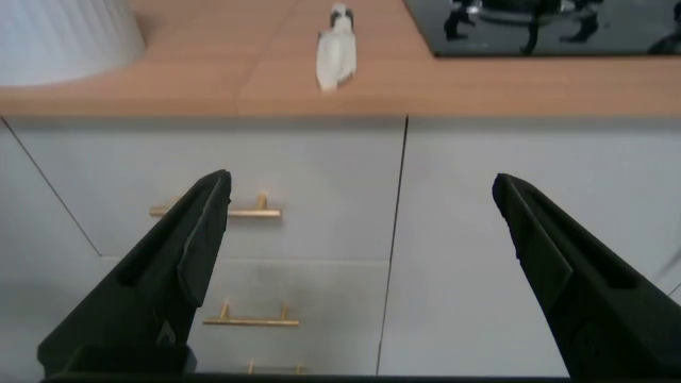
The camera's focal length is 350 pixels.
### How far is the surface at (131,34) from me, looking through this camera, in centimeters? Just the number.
37.2

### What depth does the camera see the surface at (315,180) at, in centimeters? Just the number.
35.8

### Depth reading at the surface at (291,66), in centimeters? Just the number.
33.5

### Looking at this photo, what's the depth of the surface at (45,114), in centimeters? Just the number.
30.2

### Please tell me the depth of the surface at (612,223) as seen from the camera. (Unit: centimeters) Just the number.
38.9

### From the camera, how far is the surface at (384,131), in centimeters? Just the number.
31.2

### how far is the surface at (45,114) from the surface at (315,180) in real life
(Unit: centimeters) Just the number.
24.7

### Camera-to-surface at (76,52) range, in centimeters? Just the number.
32.5

